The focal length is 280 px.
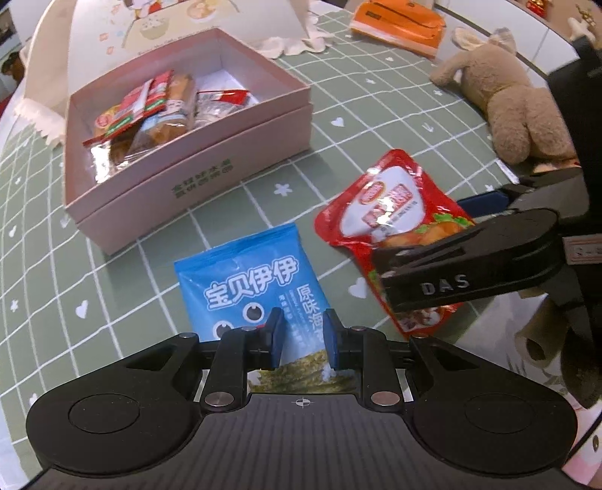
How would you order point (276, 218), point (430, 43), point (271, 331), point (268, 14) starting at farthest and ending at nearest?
point (430, 43), point (268, 14), point (276, 218), point (271, 331)

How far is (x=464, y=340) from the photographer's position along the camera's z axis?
17.6 cm

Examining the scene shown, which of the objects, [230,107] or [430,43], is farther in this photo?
[430,43]

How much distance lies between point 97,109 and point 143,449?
0.348 m

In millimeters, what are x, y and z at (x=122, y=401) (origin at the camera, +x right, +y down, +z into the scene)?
(-44, 38, 50)

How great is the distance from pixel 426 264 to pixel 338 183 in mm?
134

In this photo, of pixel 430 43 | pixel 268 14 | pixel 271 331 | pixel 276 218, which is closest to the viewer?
pixel 271 331

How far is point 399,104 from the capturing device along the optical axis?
29.2cm

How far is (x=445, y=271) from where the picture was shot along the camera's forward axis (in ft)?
0.338

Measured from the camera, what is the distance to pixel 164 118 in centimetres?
17.2

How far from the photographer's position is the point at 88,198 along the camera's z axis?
14.0 centimetres

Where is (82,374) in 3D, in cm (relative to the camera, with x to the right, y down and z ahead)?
(-16.7, 9.7, 14.7)

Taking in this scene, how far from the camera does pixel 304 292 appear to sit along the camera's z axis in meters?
0.161

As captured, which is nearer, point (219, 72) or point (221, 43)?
point (221, 43)

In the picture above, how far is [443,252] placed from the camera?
0.377 ft

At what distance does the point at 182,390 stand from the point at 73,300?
18.5 centimetres

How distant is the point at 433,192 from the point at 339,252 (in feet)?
0.283

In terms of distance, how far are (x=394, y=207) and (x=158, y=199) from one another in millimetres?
171

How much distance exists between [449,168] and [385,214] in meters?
0.120

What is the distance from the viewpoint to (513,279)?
0.084 m

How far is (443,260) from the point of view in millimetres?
107

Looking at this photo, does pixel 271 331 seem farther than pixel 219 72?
No

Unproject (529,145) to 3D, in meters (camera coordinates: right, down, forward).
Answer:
(0.260, -0.116, 0.228)
